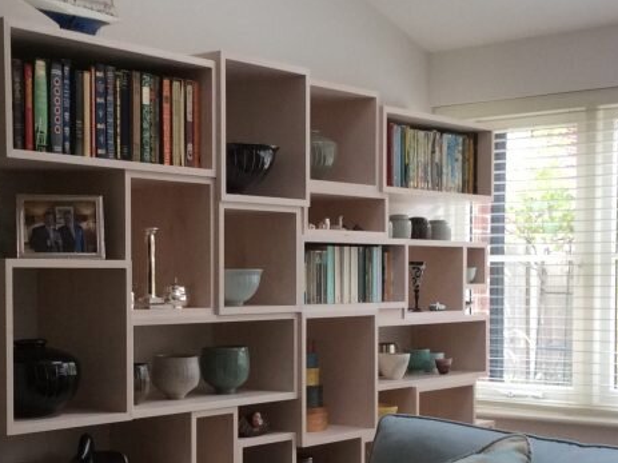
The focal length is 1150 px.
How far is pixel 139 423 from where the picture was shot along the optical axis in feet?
11.3

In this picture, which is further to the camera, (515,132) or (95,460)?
(515,132)

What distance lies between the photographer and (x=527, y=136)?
16.3 ft

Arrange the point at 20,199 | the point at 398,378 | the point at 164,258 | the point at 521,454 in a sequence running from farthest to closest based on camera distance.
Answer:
the point at 398,378
the point at 164,258
the point at 20,199
the point at 521,454

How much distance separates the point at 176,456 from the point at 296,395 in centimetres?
54

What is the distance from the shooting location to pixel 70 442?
3.34 meters

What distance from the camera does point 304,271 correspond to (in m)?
3.83

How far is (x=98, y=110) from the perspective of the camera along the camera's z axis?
308cm

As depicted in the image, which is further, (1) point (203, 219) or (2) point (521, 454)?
(1) point (203, 219)

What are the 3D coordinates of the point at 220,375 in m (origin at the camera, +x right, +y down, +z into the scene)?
(-0.27, 0.45, 3.53)

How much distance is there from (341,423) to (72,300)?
1.29 metres

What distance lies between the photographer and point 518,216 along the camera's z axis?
16.4 feet

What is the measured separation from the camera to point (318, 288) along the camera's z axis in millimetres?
3933

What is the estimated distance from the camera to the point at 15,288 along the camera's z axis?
10.6 ft

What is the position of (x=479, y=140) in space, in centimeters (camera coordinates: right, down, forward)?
(71, -38, 493)

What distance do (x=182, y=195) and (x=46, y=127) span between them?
66 cm

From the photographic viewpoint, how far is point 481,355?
15.7 feet

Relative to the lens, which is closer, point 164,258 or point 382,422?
point 382,422

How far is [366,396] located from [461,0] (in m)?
1.65

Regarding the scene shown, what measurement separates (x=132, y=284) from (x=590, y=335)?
2.17 meters

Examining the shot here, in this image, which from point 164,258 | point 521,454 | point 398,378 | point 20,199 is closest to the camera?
point 521,454

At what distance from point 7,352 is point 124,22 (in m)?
1.28

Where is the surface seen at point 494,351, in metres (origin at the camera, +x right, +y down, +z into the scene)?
(0.81, 0.53, 5.02)
